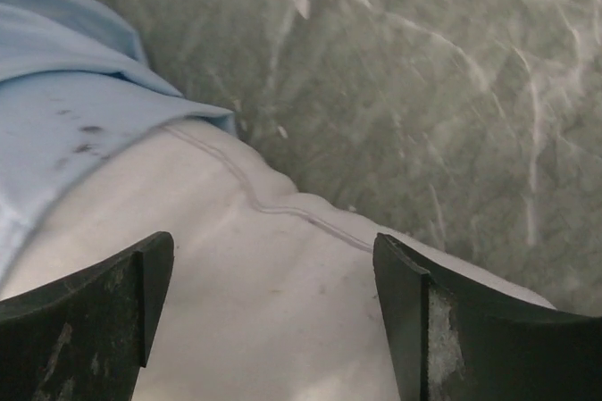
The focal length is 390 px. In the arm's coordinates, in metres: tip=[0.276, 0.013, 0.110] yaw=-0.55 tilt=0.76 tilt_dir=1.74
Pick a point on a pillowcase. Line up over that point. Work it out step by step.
Pillowcase: pixel (1, 151)
Where the gripper would land: (307, 219)
Error right in the picture ≈ -0.108 m
Error up in the picture ≈ 0.031 m
Picture right, in the arm's axes = (cos(yaw), sin(yaw)) = (cos(-0.55), sin(-0.55)) = (0.853, -0.523)
Picture up, in the arm's axes = (-sin(yaw), cos(yaw)) = (0.523, 0.853)
Move = error right × picture right + error up × picture up = -0.108 × (0.853, -0.523) + 0.031 × (0.523, 0.853) = (-0.076, 0.083) m
Goal = tip + move = (0.276, 0.013) + (-0.076, 0.083) = (0.200, 0.096) m
Length of the move = √((-0.076)² + 0.083²) = 0.113 m
Lined up already (within 0.02 m)? 0.113 ≥ 0.02, so no
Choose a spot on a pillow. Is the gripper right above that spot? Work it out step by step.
Pillow: pixel (260, 294)
Where the gripper would land: (307, 219)
Error right in the picture ≈ -0.004 m
Error up in the picture ≈ -0.022 m
Picture right, in the arm's axes = (cos(yaw), sin(yaw)) = (cos(-0.55), sin(-0.55)) = (0.853, -0.523)
Picture up, in the arm's axes = (-sin(yaw), cos(yaw)) = (0.523, 0.853)
Move = error right × picture right + error up × picture up = -0.004 × (0.853, -0.523) + (-0.022) × (0.523, 0.853) = (-0.015, -0.017) m
Goal = tip + move = (0.276, 0.013) + (-0.015, -0.017) = (0.261, -0.004) m
Length of the move = √((-0.015)² + (-0.017)²) = 0.023 m
Lined up (within 0.02 m)? 0.023 ≥ 0.02, so no
